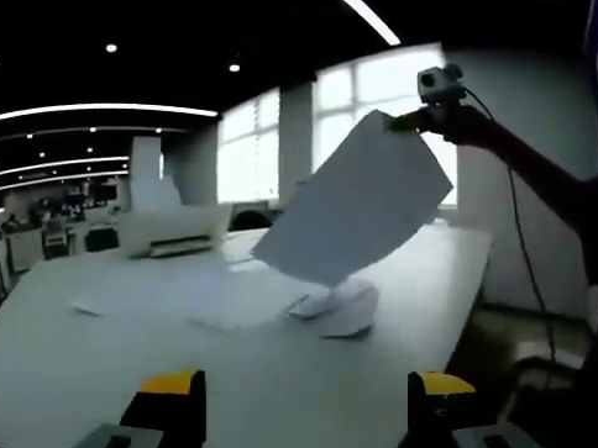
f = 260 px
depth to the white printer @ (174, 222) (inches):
33.4
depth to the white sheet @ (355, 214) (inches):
13.1
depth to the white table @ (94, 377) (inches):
6.7
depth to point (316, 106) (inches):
125.0
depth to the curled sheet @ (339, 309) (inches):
15.0
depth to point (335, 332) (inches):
12.0
